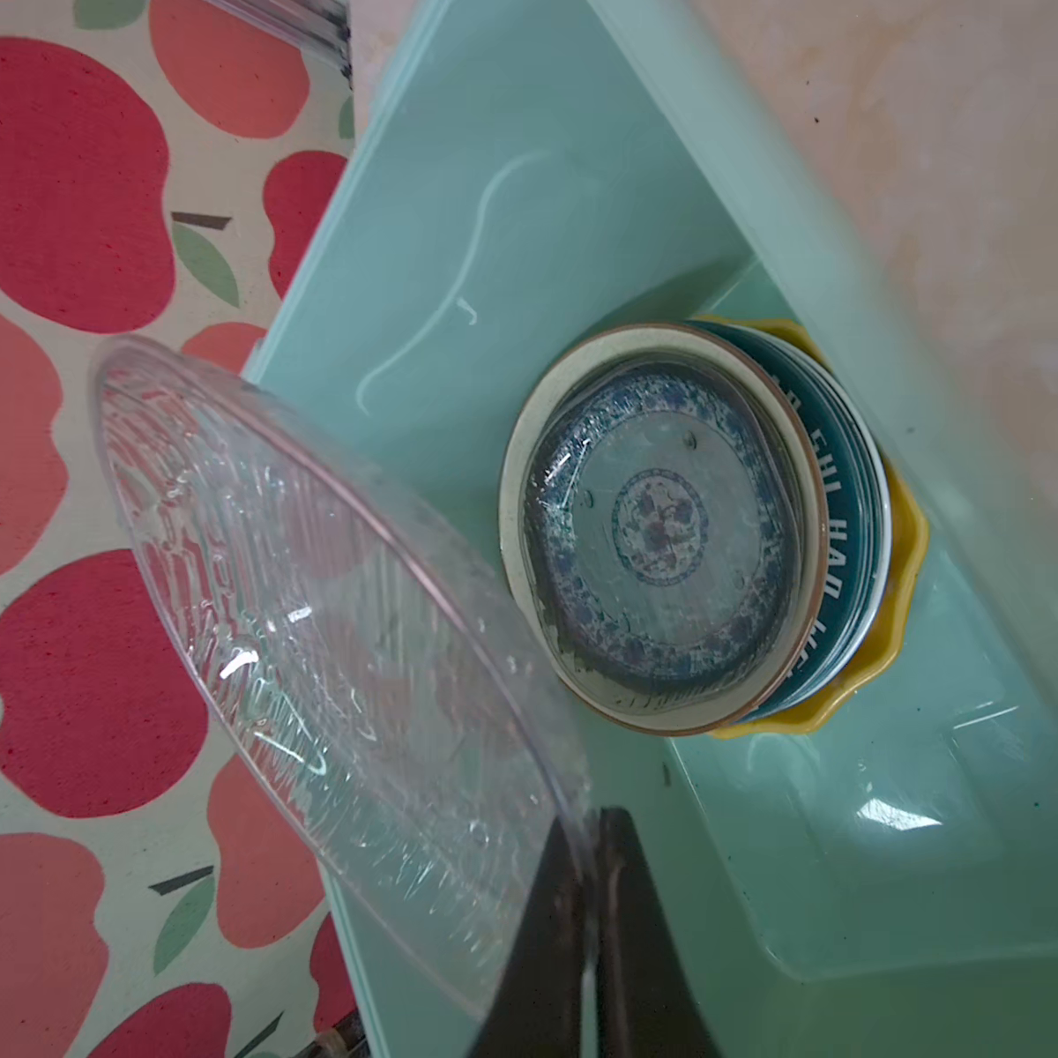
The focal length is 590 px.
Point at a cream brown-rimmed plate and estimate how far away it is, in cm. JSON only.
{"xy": [659, 501], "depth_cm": 29.0}
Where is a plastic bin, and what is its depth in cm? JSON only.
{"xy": [964, 872], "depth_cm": 25.8}
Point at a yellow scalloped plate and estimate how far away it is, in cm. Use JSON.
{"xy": [893, 622], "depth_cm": 24.6}
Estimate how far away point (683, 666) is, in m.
0.280
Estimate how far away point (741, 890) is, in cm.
32.7
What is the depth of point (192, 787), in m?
0.491
